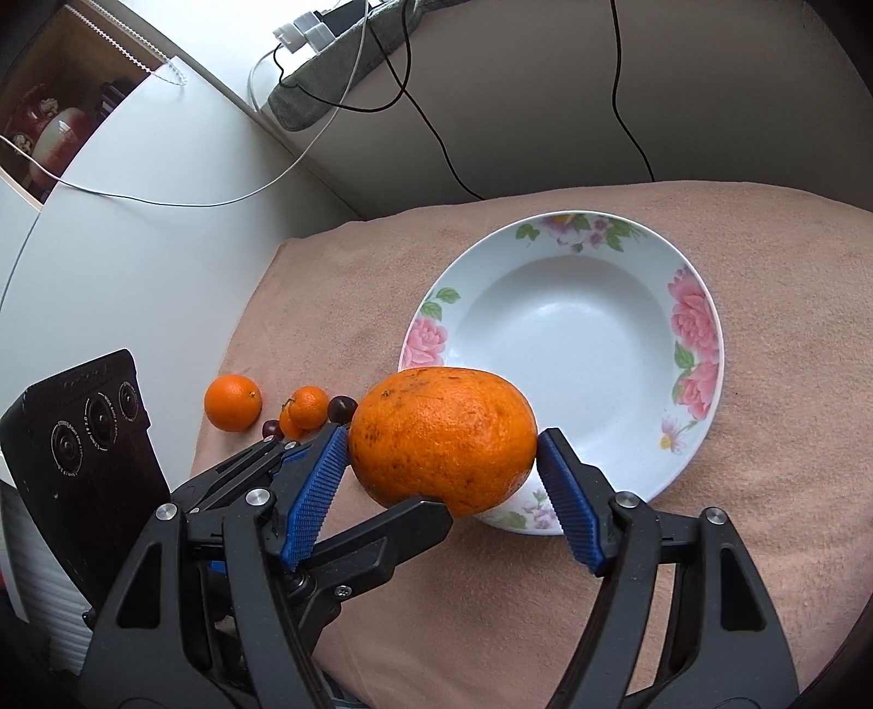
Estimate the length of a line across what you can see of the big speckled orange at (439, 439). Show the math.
Actual span ≈ 6.9 cm
Edges: (349, 427), (535, 453)
Span in the image = sqrt((535 - 349)^2 + (453 - 427)^2) = 188 px
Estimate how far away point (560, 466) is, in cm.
9.3
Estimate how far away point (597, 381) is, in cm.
16.7
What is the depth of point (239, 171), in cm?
40.6
